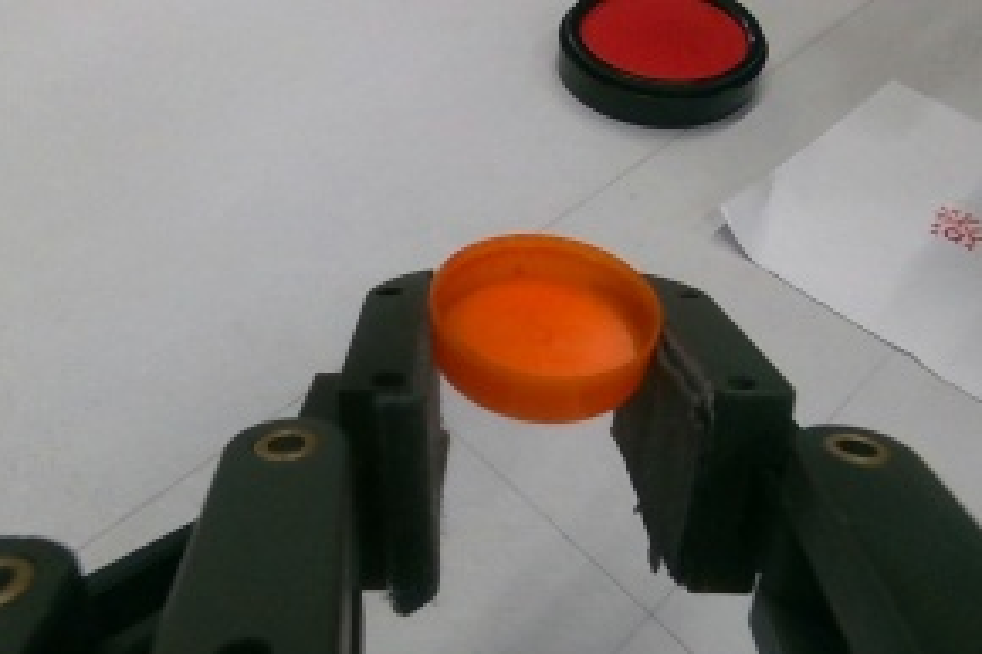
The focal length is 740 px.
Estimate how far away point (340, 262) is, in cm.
20.3
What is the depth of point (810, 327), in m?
0.191
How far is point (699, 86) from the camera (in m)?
0.228
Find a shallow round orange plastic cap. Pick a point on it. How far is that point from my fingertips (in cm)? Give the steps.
Where the fingertips would meet: at (513, 375), depth ≈ 10.8 cm
Shallow round orange plastic cap: at (543, 306), depth ≈ 8.1 cm
Forward = object depth - fingertip depth = 8.1 - 10.8 = -2.7 cm
Right of the fingertips ≈ 0.2 cm
Down from the fingertips ≈ -0.6 cm
Distance = sqrt(forward^2 + right^2 + down^2) = sqrt((-2.7)^2 + 0.2^2 + (-0.6)^2) = 2.8 cm
